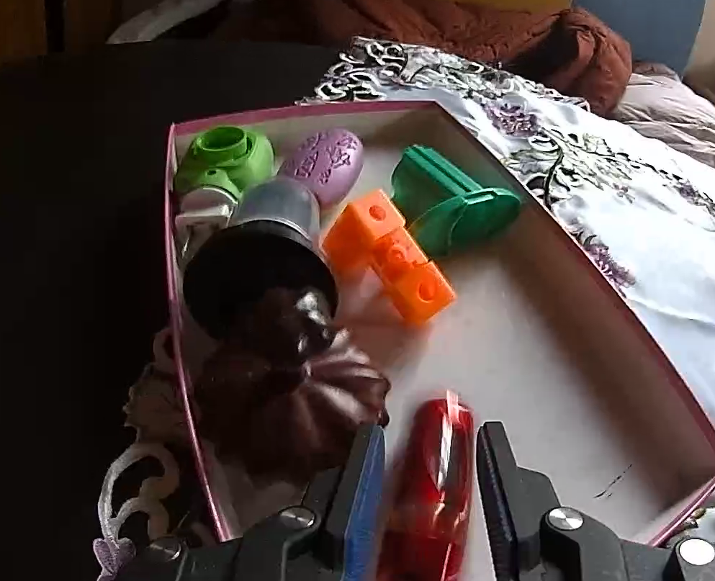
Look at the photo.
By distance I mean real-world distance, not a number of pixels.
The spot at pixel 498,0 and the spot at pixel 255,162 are 34.8in apart.
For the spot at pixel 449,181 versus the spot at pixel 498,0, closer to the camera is the spot at pixel 449,181.
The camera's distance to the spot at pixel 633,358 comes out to 7.1in.
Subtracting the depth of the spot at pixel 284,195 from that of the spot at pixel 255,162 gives 1.4in.
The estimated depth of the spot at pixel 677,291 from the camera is 10.1in.
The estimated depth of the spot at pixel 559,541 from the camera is 2.6in.
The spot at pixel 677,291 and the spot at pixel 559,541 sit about 10.7in from each other.
